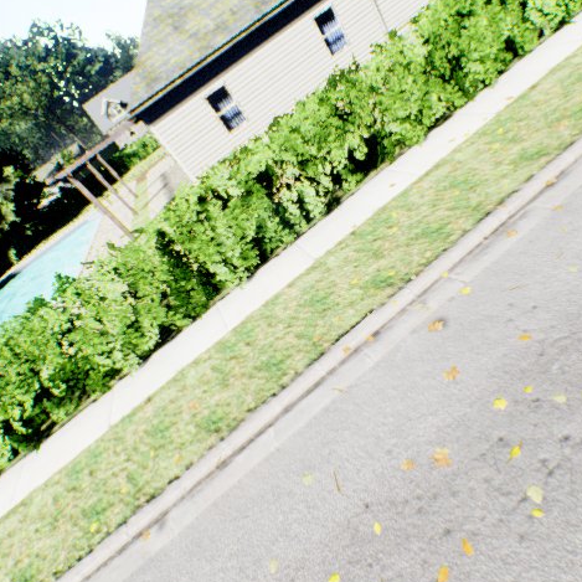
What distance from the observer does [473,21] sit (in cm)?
687

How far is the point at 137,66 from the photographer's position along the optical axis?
14195mm

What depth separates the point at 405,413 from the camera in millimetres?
3567

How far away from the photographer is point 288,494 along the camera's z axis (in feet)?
12.2

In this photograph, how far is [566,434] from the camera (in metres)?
2.66

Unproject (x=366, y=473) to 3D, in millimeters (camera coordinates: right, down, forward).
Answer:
(661, 1556, 3390)

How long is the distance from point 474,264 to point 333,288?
189 centimetres

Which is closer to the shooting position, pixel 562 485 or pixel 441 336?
pixel 562 485

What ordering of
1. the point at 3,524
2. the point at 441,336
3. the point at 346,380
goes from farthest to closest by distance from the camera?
1. the point at 3,524
2. the point at 346,380
3. the point at 441,336

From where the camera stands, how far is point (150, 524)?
14.8 feet

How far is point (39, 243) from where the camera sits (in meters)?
38.1

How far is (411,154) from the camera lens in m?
7.14

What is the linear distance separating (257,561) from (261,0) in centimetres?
1634

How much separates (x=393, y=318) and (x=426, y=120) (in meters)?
4.59

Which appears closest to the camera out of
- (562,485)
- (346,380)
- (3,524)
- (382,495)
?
(562,485)

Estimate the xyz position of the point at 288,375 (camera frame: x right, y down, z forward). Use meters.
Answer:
(-0.01, 0.99, 4.73)

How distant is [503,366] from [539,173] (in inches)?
111

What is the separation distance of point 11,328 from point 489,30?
991cm

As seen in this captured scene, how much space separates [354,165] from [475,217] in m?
3.77

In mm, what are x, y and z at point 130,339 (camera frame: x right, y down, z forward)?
(-2609, 790, 6895)

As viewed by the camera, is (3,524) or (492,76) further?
(492,76)

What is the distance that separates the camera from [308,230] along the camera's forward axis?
7.33 m

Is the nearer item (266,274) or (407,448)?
(407,448)
